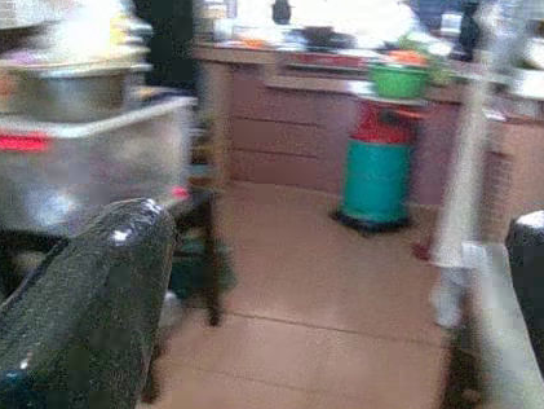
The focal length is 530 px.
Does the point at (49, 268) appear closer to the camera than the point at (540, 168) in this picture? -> Yes.
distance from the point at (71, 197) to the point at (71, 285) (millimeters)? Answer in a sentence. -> Taking depth into account, the point at (71, 197) and the point at (71, 285) are 1078mm apart.
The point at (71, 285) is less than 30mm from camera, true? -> No.
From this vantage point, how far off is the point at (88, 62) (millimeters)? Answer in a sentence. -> The photo places the point at (88, 62) at a depth of 1037mm.
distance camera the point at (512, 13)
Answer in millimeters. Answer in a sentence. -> The distance from the camera to the point at (512, 13) is 994mm.
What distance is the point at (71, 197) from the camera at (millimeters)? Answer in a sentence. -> The range from the camera to the point at (71, 197) is 1082mm.
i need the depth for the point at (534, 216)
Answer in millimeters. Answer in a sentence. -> The distance from the camera to the point at (534, 216) comes out to 96mm.
